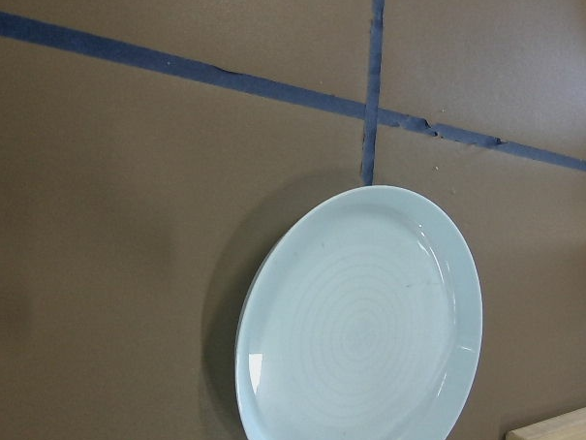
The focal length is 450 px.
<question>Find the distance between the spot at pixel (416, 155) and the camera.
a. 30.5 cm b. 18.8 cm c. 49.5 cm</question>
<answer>a.</answer>
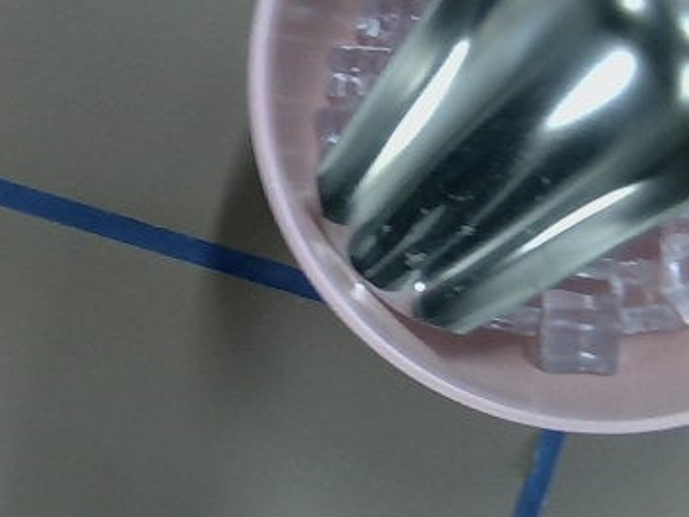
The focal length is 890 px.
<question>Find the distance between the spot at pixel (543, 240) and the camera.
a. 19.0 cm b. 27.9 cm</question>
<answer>b.</answer>
